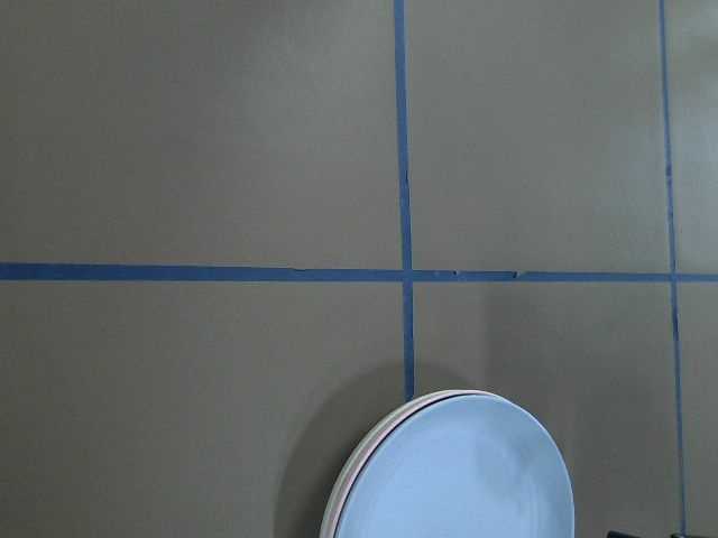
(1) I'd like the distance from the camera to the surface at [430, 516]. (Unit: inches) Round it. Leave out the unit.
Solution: 16
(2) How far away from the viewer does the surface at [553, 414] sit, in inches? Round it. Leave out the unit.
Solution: 20
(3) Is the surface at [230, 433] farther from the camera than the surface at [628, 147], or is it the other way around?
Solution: surface at [628, 147]
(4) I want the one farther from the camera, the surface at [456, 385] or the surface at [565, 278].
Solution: surface at [565, 278]
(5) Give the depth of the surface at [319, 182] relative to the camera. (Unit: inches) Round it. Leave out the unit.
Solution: 16
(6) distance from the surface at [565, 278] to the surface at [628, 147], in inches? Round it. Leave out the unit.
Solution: 8
